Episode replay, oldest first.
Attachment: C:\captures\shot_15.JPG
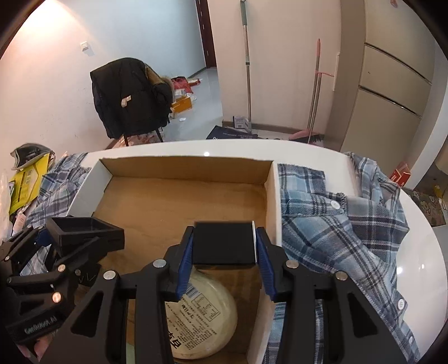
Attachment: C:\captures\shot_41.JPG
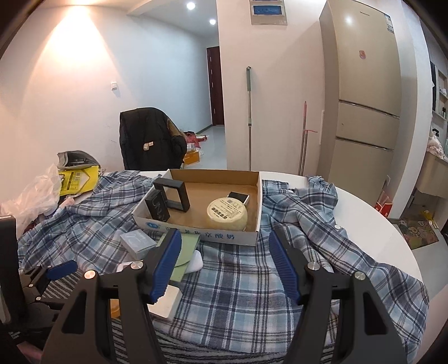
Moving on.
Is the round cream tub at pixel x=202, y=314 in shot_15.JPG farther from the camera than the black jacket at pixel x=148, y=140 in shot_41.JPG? No.
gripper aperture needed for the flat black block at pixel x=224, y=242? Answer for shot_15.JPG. 1.5 inches.
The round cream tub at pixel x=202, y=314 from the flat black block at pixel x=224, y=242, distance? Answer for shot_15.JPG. 2.0 inches.
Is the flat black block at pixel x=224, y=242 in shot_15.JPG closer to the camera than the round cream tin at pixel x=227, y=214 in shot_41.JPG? Yes.
